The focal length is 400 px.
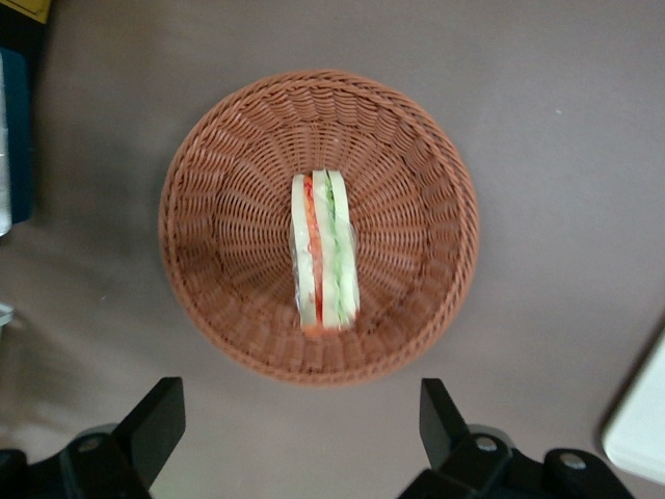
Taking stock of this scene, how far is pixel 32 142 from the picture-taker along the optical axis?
421 mm

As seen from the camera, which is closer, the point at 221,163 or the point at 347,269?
the point at 347,269

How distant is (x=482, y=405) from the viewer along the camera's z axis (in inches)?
17.84

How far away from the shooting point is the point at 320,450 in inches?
19.00

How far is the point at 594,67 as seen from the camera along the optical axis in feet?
1.20

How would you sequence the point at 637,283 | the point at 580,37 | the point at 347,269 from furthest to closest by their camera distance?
the point at 637,283 → the point at 580,37 → the point at 347,269

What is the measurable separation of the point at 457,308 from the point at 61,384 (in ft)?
1.55

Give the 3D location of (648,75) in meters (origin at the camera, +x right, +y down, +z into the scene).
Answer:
(0.285, -0.163, 0.365)

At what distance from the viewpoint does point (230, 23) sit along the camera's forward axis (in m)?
0.38

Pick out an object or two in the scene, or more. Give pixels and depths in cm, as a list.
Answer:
- tray [640, 426]: 43.9 cm
- basket [224, 229]: 41.7 cm
- sandwich [323, 253]: 33.4 cm

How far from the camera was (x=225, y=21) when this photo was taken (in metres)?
0.38

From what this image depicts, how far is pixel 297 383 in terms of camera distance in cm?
40.6

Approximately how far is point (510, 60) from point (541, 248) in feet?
0.60

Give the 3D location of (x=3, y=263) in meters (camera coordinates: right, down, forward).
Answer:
(-0.377, 0.010, 0.456)

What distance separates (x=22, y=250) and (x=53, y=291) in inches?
2.21

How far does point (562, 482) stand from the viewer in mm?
89

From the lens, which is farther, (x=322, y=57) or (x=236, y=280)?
(x=236, y=280)

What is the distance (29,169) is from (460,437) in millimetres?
454
